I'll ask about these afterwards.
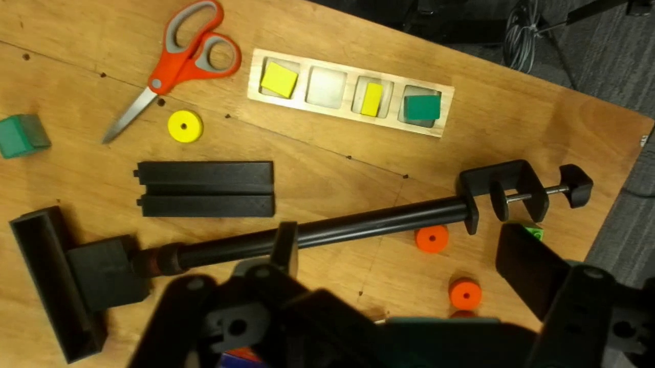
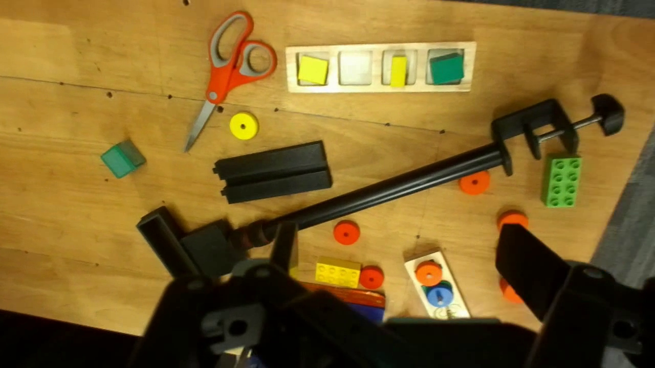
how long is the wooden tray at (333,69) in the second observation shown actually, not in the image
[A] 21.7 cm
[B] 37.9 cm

A

